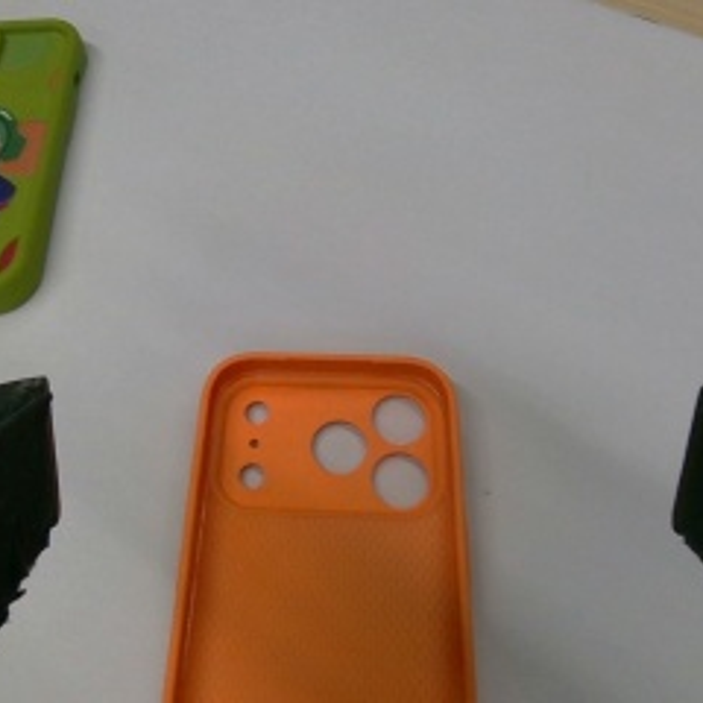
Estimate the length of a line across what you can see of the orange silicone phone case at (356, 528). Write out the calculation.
Physical size ≈ 7.6 cm
Endpoints: (188, 528), (464, 528)
Size in pixels = 464 - 188 = 276 px
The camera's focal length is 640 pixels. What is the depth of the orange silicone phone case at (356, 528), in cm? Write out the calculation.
Distance from the camera = focal length · physical size / size in pixels = 640 · 7.6 / 276 = 17.6 cm
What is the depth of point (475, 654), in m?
0.162
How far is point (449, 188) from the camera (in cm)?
23.8
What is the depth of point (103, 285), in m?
0.224
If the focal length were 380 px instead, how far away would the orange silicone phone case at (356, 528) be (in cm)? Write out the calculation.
Distance from the camera = focal length · physical size / size in pixels = 380 · 7.6 / 276 = 10.5 cm
